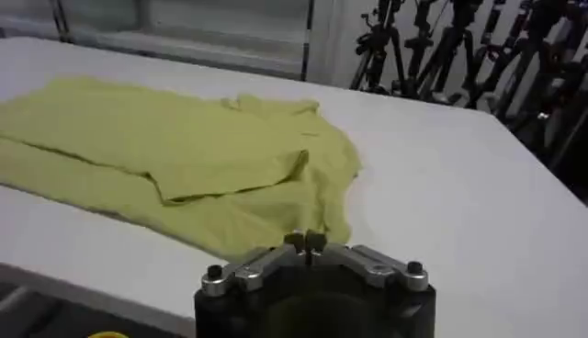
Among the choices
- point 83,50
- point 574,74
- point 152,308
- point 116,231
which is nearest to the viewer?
point 152,308

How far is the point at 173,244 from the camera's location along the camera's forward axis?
25.2 cm

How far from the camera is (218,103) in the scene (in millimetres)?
521

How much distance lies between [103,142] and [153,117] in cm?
8.8

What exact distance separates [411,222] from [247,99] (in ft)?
1.151

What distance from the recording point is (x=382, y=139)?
476 mm

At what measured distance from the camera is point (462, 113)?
62.1cm

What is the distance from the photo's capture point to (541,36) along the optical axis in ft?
3.451

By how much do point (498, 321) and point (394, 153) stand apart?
0.255m

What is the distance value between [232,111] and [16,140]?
0.895ft

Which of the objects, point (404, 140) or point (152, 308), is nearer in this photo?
point (152, 308)

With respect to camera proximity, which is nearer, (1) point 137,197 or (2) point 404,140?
(1) point 137,197

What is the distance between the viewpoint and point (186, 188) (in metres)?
0.310

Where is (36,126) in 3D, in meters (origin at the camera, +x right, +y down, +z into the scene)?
(-0.343, -0.063, 0.394)

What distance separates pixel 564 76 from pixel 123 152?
133.8 cm

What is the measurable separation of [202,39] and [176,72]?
0.791m

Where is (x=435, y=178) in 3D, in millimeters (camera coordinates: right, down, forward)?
(175, 5, 386)

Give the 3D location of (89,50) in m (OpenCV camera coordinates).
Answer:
(-0.530, -0.317, 0.766)

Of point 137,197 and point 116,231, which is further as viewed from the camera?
point 137,197

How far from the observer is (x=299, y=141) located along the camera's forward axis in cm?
42.8

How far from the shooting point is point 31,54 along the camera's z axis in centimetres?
69.1

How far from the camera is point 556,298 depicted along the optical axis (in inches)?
9.52

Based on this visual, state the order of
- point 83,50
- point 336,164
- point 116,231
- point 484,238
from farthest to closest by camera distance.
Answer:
point 83,50, point 336,164, point 484,238, point 116,231
